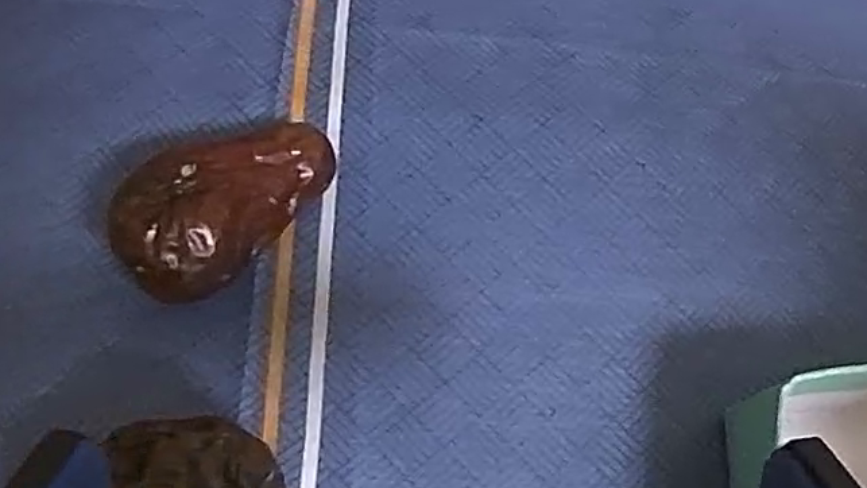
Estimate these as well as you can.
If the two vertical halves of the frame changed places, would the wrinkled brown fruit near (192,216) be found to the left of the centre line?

no

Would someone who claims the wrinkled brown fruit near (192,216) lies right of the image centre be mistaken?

yes

